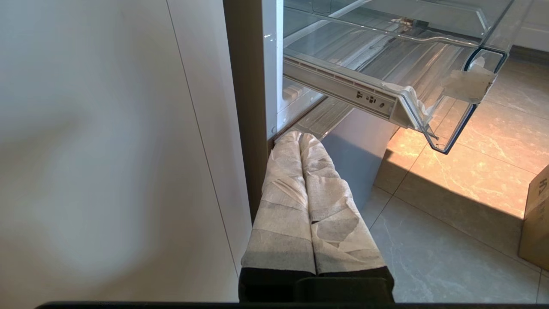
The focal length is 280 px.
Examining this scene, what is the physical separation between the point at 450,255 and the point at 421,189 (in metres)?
0.330

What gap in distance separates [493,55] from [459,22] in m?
0.483

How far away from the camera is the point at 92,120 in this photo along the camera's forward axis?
237 mm

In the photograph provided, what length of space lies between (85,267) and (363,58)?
0.550 metres

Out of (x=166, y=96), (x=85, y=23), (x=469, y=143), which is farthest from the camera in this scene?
(x=469, y=143)

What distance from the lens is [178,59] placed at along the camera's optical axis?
0.909 ft

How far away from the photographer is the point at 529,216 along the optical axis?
1.158m

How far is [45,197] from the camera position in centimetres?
23.5

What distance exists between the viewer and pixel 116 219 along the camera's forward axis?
0.303m

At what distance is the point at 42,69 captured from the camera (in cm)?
19.5

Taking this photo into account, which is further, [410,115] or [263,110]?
[263,110]

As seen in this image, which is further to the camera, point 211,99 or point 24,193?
point 211,99

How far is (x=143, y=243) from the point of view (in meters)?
0.355

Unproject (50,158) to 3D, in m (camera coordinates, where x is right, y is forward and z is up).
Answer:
(-0.179, 0.224, -0.002)

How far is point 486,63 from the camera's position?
27.1 centimetres

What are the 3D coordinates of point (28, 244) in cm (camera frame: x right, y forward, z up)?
(-21.2, 24.1, -7.6)

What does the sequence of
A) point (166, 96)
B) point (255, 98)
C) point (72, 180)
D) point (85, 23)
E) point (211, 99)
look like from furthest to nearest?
point (255, 98), point (211, 99), point (166, 96), point (72, 180), point (85, 23)

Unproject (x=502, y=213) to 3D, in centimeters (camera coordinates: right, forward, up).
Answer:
(101.9, 123.3, -25.3)

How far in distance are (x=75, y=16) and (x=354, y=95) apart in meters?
0.316

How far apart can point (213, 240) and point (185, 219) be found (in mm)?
111

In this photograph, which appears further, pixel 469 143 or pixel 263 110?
pixel 469 143

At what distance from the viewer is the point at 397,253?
1.115 m

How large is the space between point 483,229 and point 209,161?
4.248 feet
